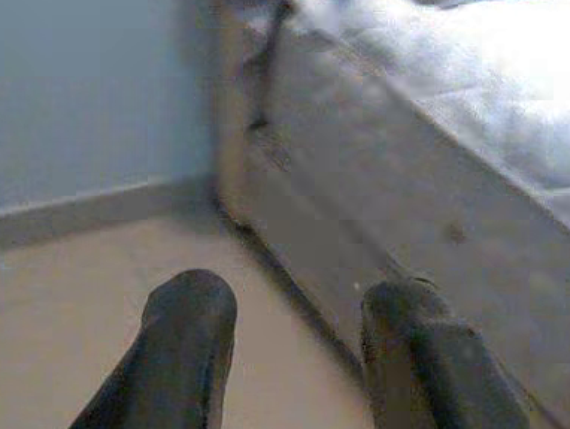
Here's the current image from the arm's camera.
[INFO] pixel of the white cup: Not visible.
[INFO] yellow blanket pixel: No yellow blanket visible.
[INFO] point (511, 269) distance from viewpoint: 684mm.
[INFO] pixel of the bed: (481, 94)
